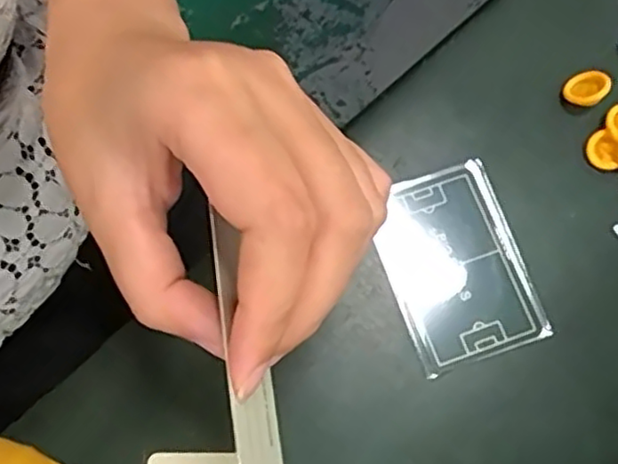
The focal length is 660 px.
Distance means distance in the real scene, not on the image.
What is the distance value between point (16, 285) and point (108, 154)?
239mm

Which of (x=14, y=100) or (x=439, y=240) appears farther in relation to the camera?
(x=14, y=100)

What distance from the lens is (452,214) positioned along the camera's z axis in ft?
1.025

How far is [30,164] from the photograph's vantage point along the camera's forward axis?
374mm

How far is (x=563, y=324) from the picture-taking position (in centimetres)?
30.2

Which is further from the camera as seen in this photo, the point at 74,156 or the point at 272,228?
the point at 74,156

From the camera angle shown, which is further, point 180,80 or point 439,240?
point 439,240

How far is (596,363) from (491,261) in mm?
64

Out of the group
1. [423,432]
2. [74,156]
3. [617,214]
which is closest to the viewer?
[74,156]

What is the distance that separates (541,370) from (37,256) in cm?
28.6

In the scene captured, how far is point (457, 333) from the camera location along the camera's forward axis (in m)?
0.297

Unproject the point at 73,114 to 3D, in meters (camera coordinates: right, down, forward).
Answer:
(-0.070, -0.035, 0.194)

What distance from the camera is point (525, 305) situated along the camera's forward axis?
0.301 meters

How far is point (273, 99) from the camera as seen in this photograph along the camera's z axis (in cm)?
17.2

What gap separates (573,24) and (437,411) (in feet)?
0.676

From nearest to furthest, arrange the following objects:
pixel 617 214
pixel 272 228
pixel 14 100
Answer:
pixel 272 228 < pixel 617 214 < pixel 14 100

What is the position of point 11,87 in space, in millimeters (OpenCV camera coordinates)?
(-171, -83, 374)

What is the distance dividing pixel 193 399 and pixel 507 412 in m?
0.137

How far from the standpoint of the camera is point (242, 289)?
16.1 centimetres

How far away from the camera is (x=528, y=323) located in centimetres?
29.9

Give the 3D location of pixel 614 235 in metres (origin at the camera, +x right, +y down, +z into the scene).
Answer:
(0.143, 0.002, 0.315)

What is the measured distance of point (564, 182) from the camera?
32.0 cm
